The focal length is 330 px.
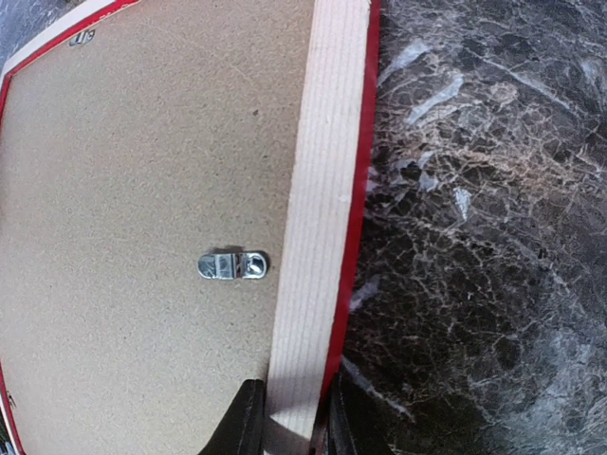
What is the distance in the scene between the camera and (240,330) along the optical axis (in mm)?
101

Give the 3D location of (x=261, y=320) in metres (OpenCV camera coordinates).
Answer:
(-0.011, 0.029, 0.098)

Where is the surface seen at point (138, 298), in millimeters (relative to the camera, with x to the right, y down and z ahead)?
(-62, 28, 118)

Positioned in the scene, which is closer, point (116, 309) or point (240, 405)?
point (240, 405)

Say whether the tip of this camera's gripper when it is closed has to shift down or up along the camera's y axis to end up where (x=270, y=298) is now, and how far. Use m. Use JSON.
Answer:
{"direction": "up", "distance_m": 0.031}

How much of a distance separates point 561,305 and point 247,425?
9.3 centimetres

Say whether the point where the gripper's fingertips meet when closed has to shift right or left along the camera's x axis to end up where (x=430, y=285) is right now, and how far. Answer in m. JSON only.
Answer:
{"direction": "right", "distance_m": 0.039}

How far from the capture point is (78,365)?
5.44 inches

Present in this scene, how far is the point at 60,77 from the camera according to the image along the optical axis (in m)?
0.148

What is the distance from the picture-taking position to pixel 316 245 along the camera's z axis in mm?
83

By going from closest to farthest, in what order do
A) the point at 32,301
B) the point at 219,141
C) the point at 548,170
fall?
1. the point at 548,170
2. the point at 219,141
3. the point at 32,301

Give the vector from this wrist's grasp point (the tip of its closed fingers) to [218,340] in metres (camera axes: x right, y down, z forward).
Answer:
(-0.026, -0.014, 0.010)

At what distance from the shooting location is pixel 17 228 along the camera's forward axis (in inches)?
6.45

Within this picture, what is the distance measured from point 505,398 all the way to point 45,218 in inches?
8.93

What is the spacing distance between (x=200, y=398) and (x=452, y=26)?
158mm

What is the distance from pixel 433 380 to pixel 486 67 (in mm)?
98

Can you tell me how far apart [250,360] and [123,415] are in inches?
3.51

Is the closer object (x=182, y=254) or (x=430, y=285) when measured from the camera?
(x=430, y=285)

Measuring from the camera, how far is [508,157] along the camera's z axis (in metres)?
0.078

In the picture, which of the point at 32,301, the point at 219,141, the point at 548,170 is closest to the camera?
the point at 548,170

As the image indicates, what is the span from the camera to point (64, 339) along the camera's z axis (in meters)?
0.142

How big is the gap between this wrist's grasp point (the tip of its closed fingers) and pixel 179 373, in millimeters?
48

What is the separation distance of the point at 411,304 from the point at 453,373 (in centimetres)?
2.7

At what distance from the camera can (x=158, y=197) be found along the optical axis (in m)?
0.114

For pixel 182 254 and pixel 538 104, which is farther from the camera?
pixel 182 254

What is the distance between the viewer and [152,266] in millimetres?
115

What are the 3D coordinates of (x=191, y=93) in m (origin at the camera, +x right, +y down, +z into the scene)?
(-0.039, -0.050, 0.110)
